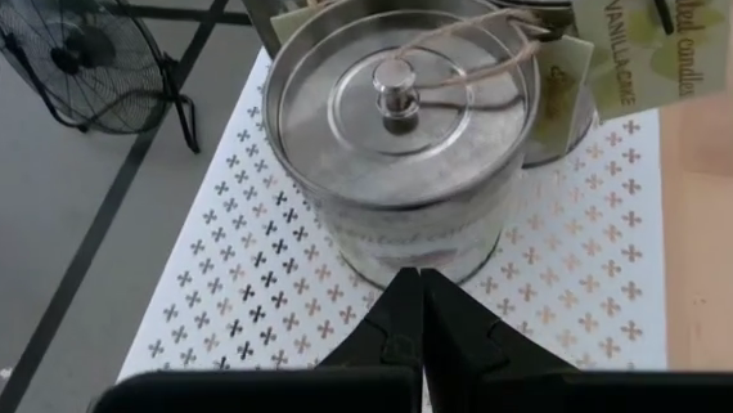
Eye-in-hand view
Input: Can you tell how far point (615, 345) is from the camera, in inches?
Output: 6.0 inches.
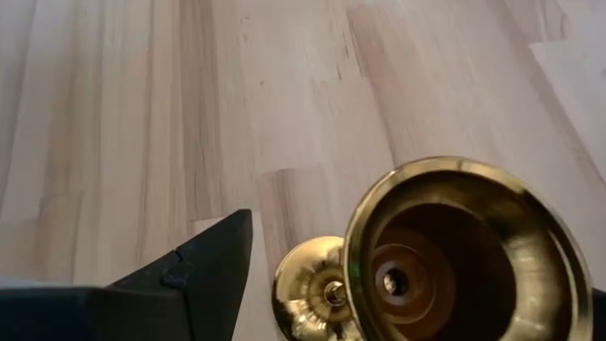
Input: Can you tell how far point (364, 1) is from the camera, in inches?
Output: 11.1 inches.
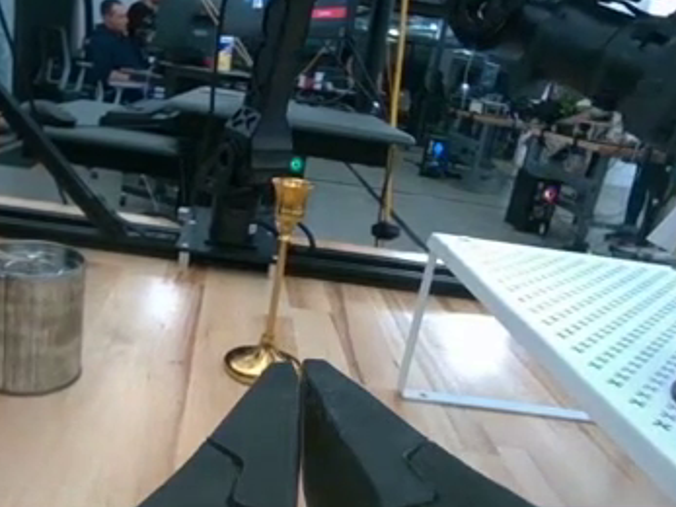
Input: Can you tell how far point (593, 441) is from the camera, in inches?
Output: 20.6 inches.
